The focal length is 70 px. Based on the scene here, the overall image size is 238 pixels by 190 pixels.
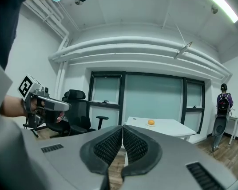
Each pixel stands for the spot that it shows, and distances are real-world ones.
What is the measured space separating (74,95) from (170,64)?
2.08m

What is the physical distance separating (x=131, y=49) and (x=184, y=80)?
1646 mm

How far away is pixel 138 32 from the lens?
1.29m

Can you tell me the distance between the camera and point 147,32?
1245 millimetres

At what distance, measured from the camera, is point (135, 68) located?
4.719 feet

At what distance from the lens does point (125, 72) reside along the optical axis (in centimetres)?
167.9

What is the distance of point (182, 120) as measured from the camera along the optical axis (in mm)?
1337

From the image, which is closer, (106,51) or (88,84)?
(106,51)

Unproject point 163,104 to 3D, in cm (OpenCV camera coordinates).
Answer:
(114.7, 25.4, 154.1)

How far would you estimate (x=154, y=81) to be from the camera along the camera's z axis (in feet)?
5.26

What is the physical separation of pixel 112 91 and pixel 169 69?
1517 millimetres

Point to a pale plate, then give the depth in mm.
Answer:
[151, 125], 866 mm

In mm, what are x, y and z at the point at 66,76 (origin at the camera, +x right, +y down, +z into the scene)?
(-1588, -553, 1711)

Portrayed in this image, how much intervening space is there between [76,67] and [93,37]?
3.283 ft

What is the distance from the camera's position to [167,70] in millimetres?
1225

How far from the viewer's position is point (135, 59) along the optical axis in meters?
1.36

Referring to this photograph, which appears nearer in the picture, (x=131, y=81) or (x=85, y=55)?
(x=85, y=55)

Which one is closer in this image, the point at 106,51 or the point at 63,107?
the point at 63,107
